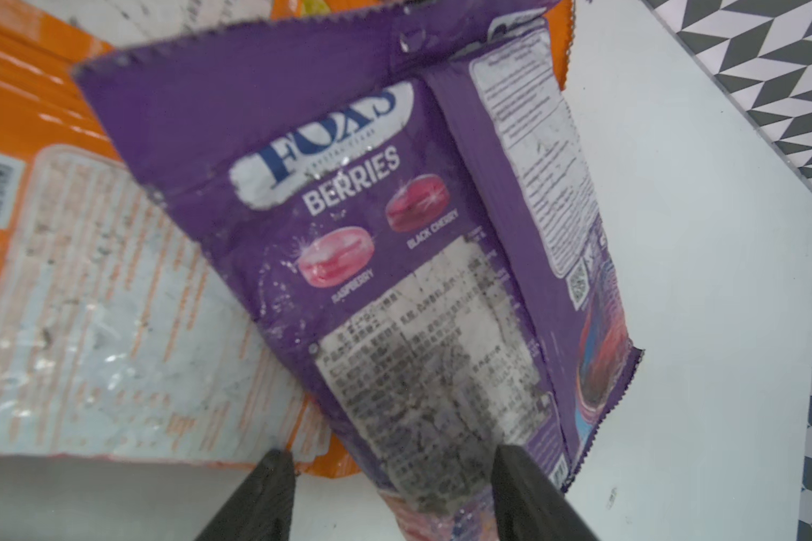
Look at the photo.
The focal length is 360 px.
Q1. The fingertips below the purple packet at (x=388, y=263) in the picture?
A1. yes

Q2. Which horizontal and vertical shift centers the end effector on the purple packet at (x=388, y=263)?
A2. right: 0.001 meters, up: 0.049 meters

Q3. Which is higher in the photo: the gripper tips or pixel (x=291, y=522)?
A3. the gripper tips

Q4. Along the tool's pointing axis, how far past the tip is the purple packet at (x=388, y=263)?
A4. 0.009 meters

